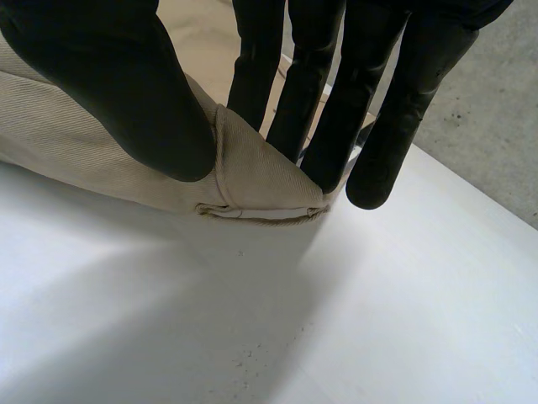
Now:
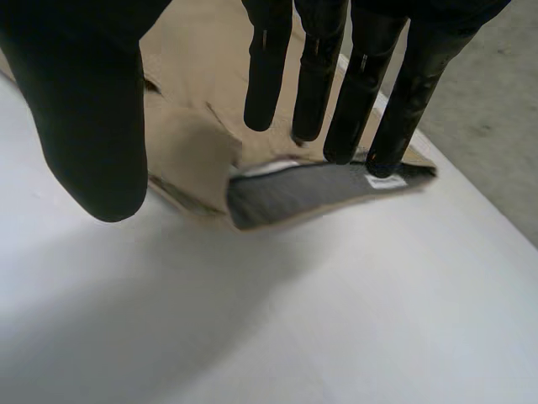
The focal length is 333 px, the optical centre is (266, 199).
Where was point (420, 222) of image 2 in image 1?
[415, 217]
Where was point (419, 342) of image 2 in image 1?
[440, 345]
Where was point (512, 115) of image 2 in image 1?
[481, 100]
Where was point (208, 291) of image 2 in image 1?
[194, 325]
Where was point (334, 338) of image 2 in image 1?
[347, 357]
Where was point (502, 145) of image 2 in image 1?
[478, 130]
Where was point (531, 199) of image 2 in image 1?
[518, 179]
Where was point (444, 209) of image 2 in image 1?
[435, 201]
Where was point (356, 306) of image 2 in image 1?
[365, 316]
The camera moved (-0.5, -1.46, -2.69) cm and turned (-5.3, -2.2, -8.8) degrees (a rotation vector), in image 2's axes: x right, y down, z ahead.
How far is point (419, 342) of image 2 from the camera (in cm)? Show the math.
Same point in image 1: (440, 345)
Lens distortion: small
Corrected for the turn = (440, 345) rotated by (5.3, 2.2, 8.8) degrees = (428, 337)
Parallax in x = 428 − 419 = 9 px, too small to triangulate
Depth by eye ≈ 30.2 cm
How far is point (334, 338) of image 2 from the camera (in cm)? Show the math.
Same point in image 1: (347, 357)
Lens distortion: small
Corrected for the turn = (347, 357) rotated by (5.3, 2.2, 8.8) degrees = (335, 333)
Parallax in y = 333 − 338 = -5 px, too small to triangulate
Depth by eye ≈ 26.4 cm
